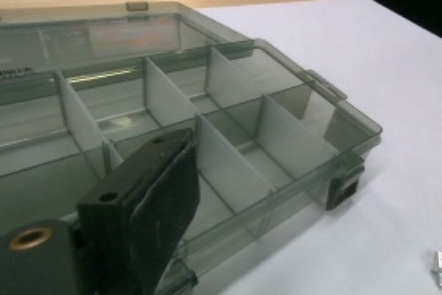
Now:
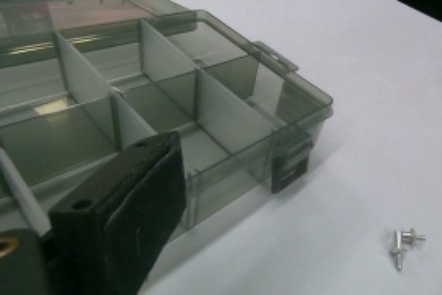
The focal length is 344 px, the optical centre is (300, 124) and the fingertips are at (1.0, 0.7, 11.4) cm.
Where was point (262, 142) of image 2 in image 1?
[325, 166]
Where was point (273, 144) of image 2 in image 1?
[333, 167]
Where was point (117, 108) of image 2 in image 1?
[201, 128]
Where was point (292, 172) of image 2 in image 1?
[343, 193]
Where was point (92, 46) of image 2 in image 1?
[170, 69]
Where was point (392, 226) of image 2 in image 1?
[432, 247]
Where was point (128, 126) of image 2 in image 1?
[209, 144]
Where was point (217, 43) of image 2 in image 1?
[269, 68]
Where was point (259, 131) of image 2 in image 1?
[321, 156]
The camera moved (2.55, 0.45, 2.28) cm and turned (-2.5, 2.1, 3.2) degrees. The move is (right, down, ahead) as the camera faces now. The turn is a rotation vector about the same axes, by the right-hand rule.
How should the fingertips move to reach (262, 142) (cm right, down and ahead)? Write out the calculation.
Same point in image 1: (325, 166)
Lens distortion: small
With the camera's turn undone = (325, 166) rotated by (2.5, -2.1, -3.2) degrees = (314, 150)
Shift in x = 314 - 262 = 52 px
Pixels from centre = 314 - 300 = 14 px
Depth = (focal length * move right - pixels from centre * move ahead) / shift = (344 * 2.55 - 14 * 2.28) / 52 = (877.2 - 31.92) / 52 = 845.28 / 52 = 16.3 cm
Right of the camera = (x - centre x) * depth / focal length = (262 - 300) * 16.3 / 344 = -1.8 cm
Down from the camera = (y - centre y) * depth / focal length = (142 - 124) * 16.3 / 344 = 0.9 cm
From the fingertips = (right, down, depth) - fingertips = (-1.8, 0.9, 16.3) - (1.0, 0.7, 11.4) = (-2.8, 0.2, 4.9) cm
If I closed now, would that point be between the fingertips? no
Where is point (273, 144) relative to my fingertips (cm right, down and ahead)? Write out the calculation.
Same point in image 1: (333, 167)
Lens distortion: small
With the camera's turn undone = (333, 167) rotated by (2.5, -2.1, -3.2) degrees = (322, 150)
Shift in x = 322 - 273 = 49 px
Pixels from centre = 322 - 300 = 22 px
Depth = (focal length * move right - pixels from centre * move ahead) / shift = (344 * 2.55 - 22 * 2.28) / 49 = (877.2 - 50.16) / 49 = 827.04 / 49 = 16.9 cm
Right of the camera = (x - centre x) * depth / focal length = (273 - 300) * 16.9 / 344 = -1.3 cm
Down from the camera = (y - centre y) * depth / focal length = (144 - 124) * 16.9 / 344 = 1.0 cm
From the fingertips = (right, down, depth) - fingertips = (-1.3, 1.0, 16.9) - (1.0, 0.7, 11.4) = (-2.3, 0.3, 5.5) cm
If I closed now, would that point be between the fingertips? no
